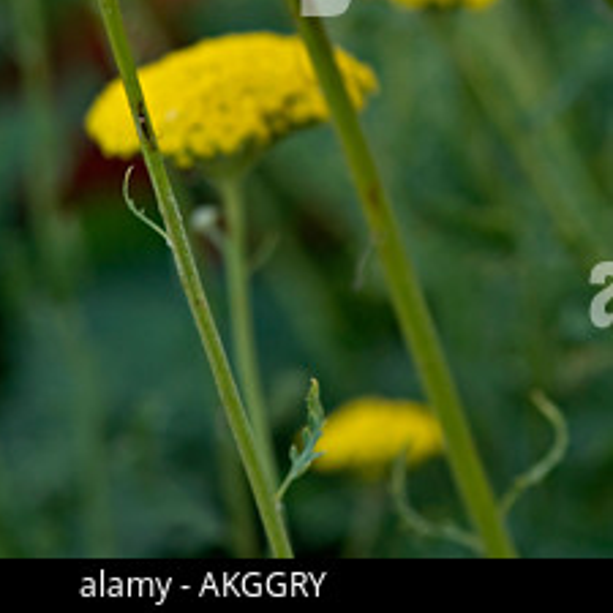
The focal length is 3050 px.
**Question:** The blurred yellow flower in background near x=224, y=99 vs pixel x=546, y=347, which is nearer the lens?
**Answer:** blurred yellow flower in background near x=224, y=99

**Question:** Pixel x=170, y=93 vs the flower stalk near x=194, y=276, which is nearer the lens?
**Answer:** flower stalk near x=194, y=276

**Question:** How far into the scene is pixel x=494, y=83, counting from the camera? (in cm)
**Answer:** 88.9

